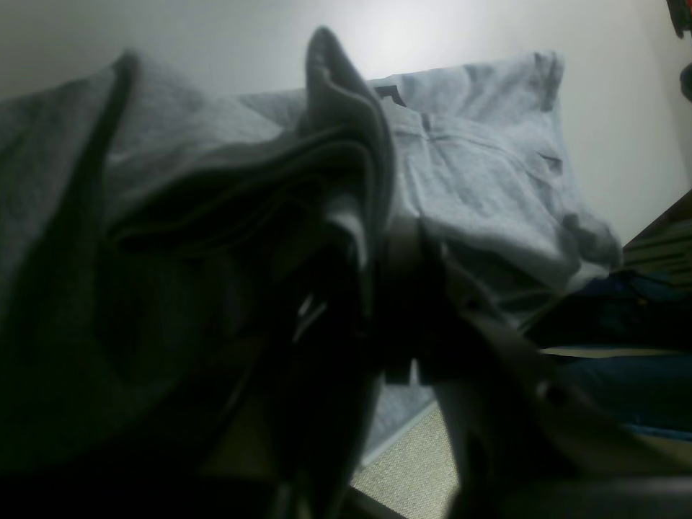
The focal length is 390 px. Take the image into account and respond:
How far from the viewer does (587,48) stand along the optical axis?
404 mm

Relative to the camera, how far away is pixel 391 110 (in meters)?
0.247

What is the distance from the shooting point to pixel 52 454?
0.163m

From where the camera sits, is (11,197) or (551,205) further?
(551,205)

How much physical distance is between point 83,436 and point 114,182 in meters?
0.103

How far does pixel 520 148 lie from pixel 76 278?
286 mm

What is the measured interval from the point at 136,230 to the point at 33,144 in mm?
56

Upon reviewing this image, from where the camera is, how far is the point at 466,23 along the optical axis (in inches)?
12.32

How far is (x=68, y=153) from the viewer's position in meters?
0.166

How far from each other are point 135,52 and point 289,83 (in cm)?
7.5

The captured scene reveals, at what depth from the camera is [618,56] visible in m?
0.442

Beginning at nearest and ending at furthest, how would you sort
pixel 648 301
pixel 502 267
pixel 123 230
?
1. pixel 123 230
2. pixel 502 267
3. pixel 648 301

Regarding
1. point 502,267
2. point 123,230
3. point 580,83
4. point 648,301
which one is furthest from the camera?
point 648,301

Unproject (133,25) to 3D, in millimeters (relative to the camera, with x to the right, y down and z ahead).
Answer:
(-99, -110, 196)

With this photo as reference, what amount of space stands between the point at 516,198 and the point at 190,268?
21.0 centimetres

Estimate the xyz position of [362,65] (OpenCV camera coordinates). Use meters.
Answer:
(0.011, -0.124, 0.253)

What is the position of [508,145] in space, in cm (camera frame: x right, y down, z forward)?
(12.0, -8.4, 27.8)

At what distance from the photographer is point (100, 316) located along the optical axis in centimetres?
17.2

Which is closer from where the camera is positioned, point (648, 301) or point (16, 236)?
point (16, 236)

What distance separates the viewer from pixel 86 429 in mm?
168

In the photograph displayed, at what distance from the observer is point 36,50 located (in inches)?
6.93

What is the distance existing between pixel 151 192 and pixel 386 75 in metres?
0.176

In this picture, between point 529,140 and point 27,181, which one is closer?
point 27,181
